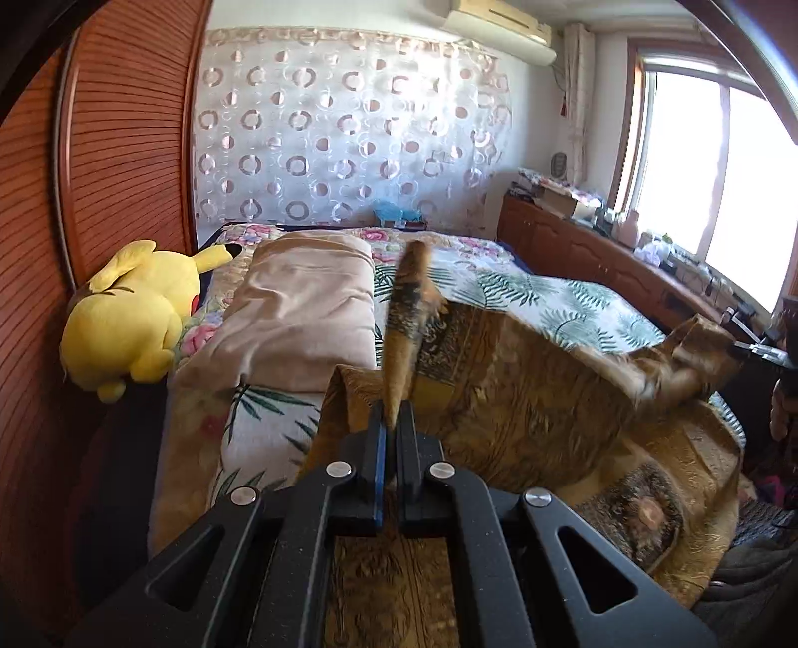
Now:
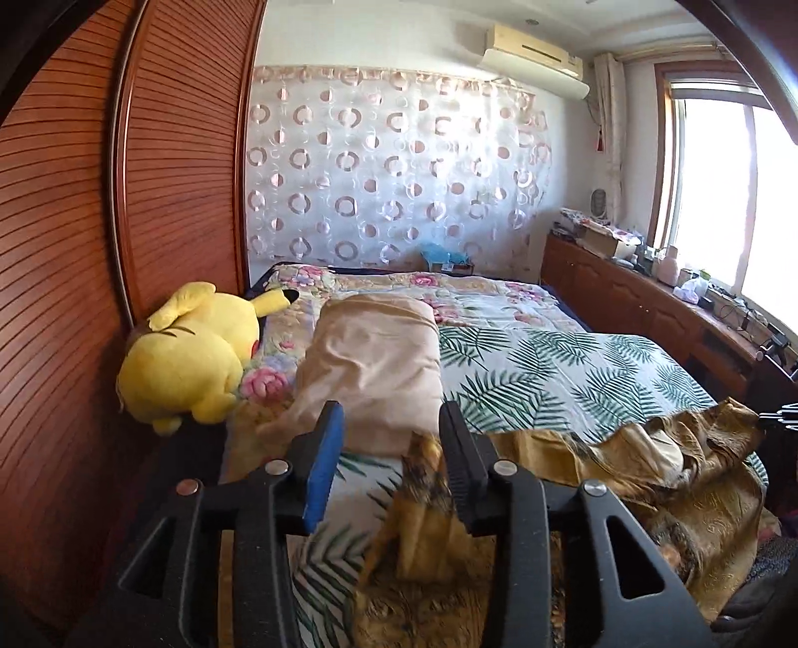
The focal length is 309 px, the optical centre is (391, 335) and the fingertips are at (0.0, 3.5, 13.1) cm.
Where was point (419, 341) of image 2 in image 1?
[349, 271]
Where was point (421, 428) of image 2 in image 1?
[345, 360]
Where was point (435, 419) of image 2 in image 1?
[362, 350]
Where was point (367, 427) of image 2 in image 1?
[285, 360]
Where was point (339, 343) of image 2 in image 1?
[263, 277]
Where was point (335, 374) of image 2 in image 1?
[254, 305]
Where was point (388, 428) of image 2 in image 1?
[307, 360]
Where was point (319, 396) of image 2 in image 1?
[236, 329]
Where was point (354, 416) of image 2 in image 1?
[271, 347]
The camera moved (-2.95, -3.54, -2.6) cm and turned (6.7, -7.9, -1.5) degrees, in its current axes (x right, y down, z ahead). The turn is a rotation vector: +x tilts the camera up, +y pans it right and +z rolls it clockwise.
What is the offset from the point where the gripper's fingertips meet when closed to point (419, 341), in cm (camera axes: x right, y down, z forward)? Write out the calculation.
In image 1: (349, 271)
Lens distortion: small
Corrected for the turn = (349, 271) rotated by (-6.7, 7.9, 1.5) degrees = (393, 308)
Disparity in y = 308 - 341 = -33 px
Pixels from centre = 308 - 335 = -27 px
Depth = (focal length * move down - pixels from centre * move ahead) / disparity = (309 * (-3.54) - (-27) * (-2.6)) / (-33) = (-1093.86 - 70.2) / (-33) = -1164.06 / (-33) = 35.3 cm
Right of the camera = (x - centre x) * depth / focal length = (419 - 391) * 35.3 / 309 = 3.2 cm
Down from the camera = (y - centre y) * depth / focal length = (341 - 335) * 35.3 / 309 = 0.7 cm
Offset = (right, down, depth) - fingertips = (3.2, 0.7, 35.3) - (0.0, 3.5, 13.1) = (3.2, -2.8, 22.2) cm
Between the fingers? no
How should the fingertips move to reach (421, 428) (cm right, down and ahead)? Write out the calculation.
In image 1: (345, 360)
Lens distortion: small
Corrected for the turn = (345, 360) rotated by (-6.7, 7.9, 1.5) degrees = (386, 396)
Disparity in x = 386 - 421 = -35 px
Pixels from centre = 386 - 391 = -5 px
Depth = (focal length * move right - pixels from centre * move ahead) / disparity = (309 * (-2.95) - (-5) * (-2.6)) / (-35) = (-911.55 - 13) / (-35) = -924.55 / (-35) = 26.4 cm
Right of the camera ~ 2.7 cm
Down from the camera ~ 8.2 cm
Offset = (right, down, depth) - fingertips = (2.7, 8.2, 26.4) - (0.0, 3.5, 13.1) = (2.7, 4.7, 13.3) cm
Between the fingers? no
